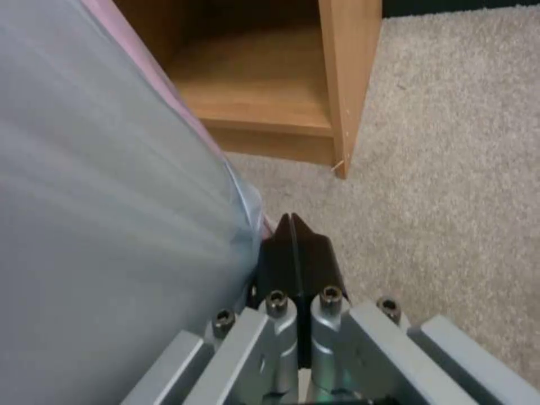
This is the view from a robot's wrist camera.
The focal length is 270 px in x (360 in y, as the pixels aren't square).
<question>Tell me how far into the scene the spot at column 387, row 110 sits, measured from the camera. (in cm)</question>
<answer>Approx. 46.5cm</answer>
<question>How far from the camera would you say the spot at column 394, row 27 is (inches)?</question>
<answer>Approx. 21.6in</answer>
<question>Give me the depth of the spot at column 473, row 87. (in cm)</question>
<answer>Approx. 44.1cm</answer>
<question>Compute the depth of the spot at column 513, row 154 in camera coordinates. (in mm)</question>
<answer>Approx. 373mm</answer>
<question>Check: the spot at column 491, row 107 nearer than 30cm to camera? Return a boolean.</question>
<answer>False</answer>
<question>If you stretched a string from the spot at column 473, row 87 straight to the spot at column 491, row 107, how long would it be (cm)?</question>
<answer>Approx. 4.1cm</answer>
